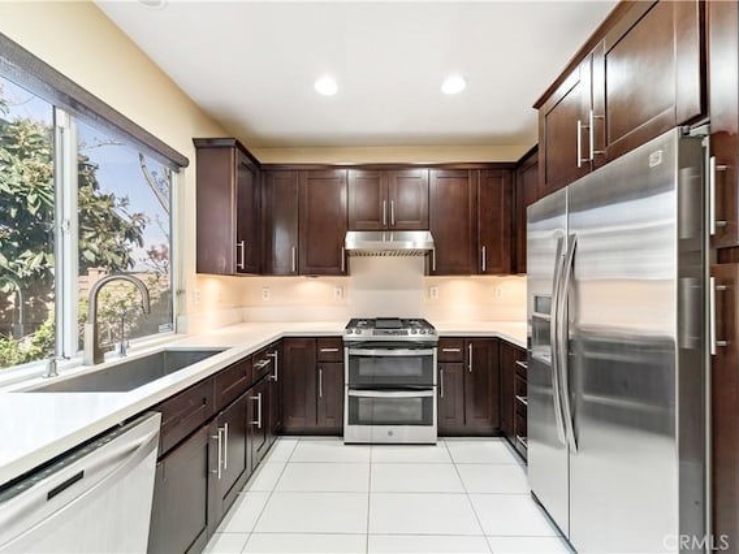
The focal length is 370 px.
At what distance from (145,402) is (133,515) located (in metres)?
0.32

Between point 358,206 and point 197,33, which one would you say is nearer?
point 197,33

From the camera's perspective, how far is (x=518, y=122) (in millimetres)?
3126

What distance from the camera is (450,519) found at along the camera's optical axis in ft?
6.58

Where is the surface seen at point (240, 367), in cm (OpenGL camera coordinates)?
(-74, -52, -215)

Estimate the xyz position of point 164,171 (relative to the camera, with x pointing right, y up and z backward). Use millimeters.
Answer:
(-1421, 736, -2628)

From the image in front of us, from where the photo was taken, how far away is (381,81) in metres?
2.45

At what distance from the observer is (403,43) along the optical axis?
2067 millimetres

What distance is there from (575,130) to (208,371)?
2064 mm

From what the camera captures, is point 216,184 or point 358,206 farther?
point 358,206

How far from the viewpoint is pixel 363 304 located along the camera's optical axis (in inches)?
147

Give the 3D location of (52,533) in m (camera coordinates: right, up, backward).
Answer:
(-0.70, -0.57, -0.84)

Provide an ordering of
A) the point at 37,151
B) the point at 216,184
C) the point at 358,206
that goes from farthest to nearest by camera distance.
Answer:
the point at 358,206 > the point at 216,184 > the point at 37,151

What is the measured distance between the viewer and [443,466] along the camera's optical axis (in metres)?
2.60

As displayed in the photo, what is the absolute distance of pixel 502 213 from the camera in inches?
133

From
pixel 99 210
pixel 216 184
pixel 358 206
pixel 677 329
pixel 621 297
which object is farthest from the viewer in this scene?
pixel 358 206

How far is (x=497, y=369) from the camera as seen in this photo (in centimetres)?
301

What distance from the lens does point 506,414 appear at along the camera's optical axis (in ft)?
9.46

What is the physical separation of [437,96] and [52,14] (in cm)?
212

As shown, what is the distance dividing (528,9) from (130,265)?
2.58 metres

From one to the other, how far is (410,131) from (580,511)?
2.92 meters

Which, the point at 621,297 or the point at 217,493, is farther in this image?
the point at 217,493

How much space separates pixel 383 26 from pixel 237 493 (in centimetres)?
270
